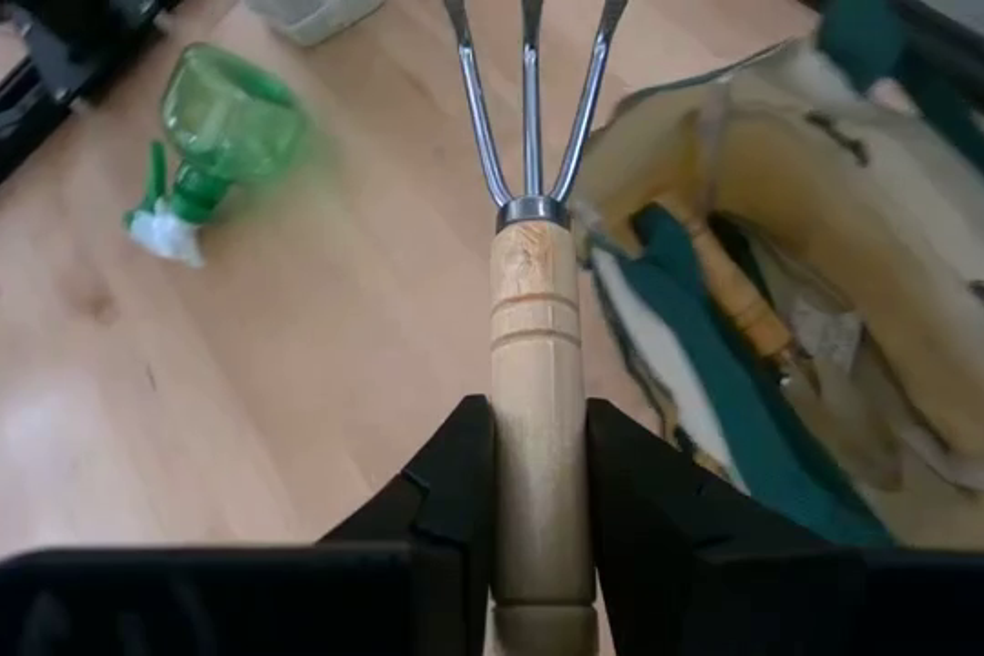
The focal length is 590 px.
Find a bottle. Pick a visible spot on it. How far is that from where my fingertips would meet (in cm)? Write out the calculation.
Where the fingertips would meet: at (542, 427), depth ~ 10.9 cm
Bottle: at (235, 121), depth ~ 38.8 cm
Forward = object depth - fingertip depth = 38.8 - 10.9 = 27.9 cm
Right of the fingertips ~ -17.4 cm
Down from the fingertips ~ -15.3 cm
Total distance = sqrt(forward**2 + right**2 + down**2) = sqrt(27.9**2 + (-17.4)**2 + (-15.3)**2) = 36.3 cm
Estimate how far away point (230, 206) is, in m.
0.444
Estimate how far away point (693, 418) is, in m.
0.196
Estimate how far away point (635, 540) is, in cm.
7.6
